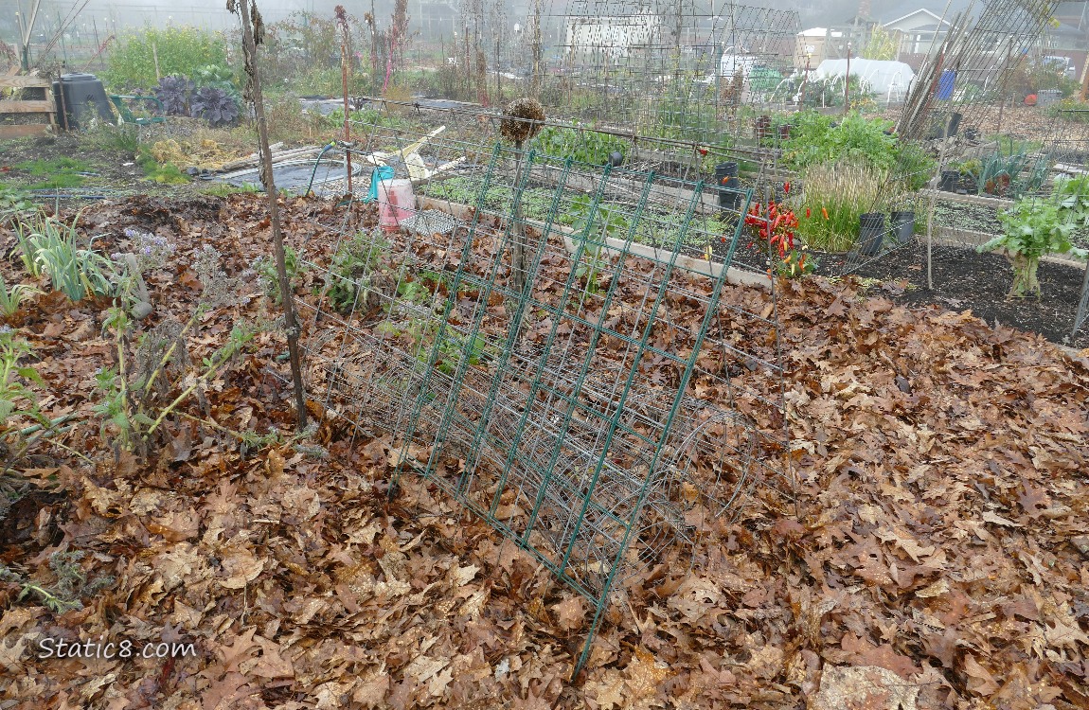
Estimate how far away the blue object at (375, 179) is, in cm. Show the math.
Opposite edges: (384, 163), (374, 201)
Real size ≈ 32.4 cm
Size in pixels = √((384 − 374)² + (201 − 163)²) = 39 px
Focal length ≈ 700 px
Distance from the camera = focal length × real size ÷ size in pixels = 700 × 32.4 ÷ 39 = 581.5 cm
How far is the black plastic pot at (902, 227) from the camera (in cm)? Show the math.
Opposite edges: (902, 210), (902, 243)
Real size ≈ 36.5 cm
Size in pixels = 243 − 210 = 33 px
Distance from the camera = focal length × real size ÷ size in pixels = 700 × 36.5 ÷ 33 = 774.2 cm
